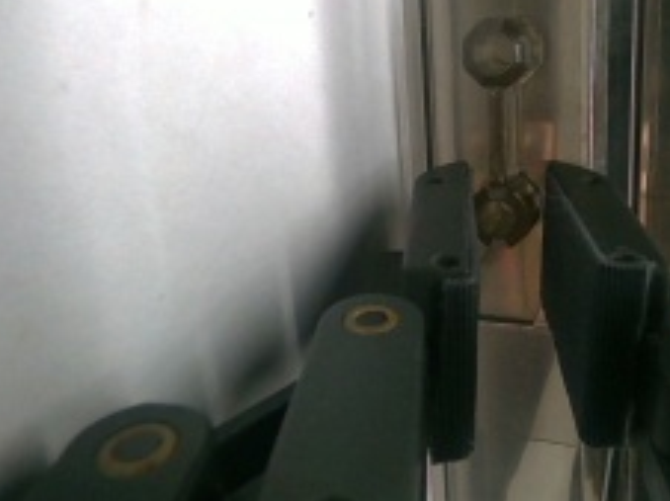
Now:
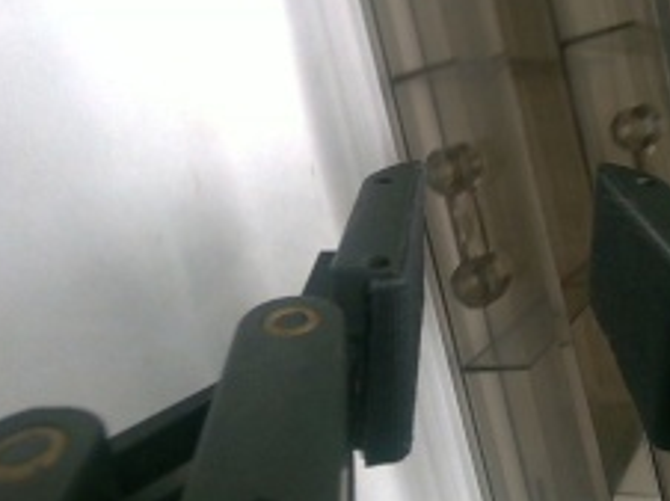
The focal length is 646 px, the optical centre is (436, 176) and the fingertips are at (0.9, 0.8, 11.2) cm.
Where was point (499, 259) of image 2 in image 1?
[533, 185]
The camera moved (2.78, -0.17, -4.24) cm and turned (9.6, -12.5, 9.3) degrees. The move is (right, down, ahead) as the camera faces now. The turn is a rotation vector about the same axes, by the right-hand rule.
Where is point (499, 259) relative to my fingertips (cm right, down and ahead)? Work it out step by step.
Match in image 1: (533, 185)
Lens distortion: small
Corrected for the turn = (533, 185) rotated by (-9.6, 12.5, -9.3) degrees = (696, 269)
Shift in x = 696 - 499 = 197 px
Pixels from centre = 696 - 436 = 260 px
Depth = (focal length * move right - pixels from centre * move ahead) / shift = (646 * 2.78 - 260 * (-4.24)) / 197 = (1795.88 - (-1102.4)) / 197 = 2898.28 / 197 = 14.7 cm
Right of the camera = (x - centre x) * depth / focal length = (499 - 436) * 14.7 / 646 = 1.4 cm
Down from the camera = (y - centre y) * depth / focal length = (259 - 176) * 14.7 / 646 = 1.9 cm
Offset = (right, down, depth) - fingertips = (1.4, 1.9, 14.7) - (0.9, 0.8, 11.2) = (0.5, 1.1, 3.5) cm
Between the fingers? no
